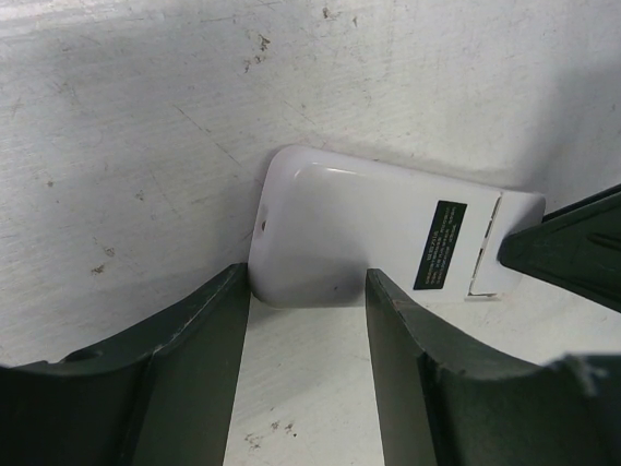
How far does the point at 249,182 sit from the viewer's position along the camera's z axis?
0.14 metres

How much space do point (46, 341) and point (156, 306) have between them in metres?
0.03

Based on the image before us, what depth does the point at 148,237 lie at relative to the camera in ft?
0.44

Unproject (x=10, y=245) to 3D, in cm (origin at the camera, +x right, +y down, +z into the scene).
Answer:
(-8.2, 0.3, 11.8)

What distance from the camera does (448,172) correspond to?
0.597 ft

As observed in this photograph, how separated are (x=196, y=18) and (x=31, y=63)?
0.04 m

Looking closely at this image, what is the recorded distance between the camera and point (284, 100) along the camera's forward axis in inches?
5.49

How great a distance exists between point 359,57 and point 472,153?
0.233 ft

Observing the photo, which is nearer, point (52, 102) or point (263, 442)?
point (52, 102)

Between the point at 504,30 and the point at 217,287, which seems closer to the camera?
the point at 217,287

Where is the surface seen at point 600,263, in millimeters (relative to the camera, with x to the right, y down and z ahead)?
(115, 12, 165)

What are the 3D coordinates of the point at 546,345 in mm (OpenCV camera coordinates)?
(149, 71, 267)

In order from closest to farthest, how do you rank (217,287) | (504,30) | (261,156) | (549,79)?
(217,287) < (261,156) < (504,30) < (549,79)

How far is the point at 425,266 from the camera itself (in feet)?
0.55

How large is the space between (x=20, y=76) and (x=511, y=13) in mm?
174

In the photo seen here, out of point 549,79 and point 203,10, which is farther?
point 549,79

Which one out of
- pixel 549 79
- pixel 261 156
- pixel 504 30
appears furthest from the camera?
pixel 549 79

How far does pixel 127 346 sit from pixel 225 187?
2.79 inches

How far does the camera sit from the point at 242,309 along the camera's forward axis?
138 millimetres

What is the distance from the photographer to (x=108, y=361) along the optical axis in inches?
2.69

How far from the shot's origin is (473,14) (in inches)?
6.37

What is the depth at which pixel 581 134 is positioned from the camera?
0.22 metres

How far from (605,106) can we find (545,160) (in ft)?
0.16
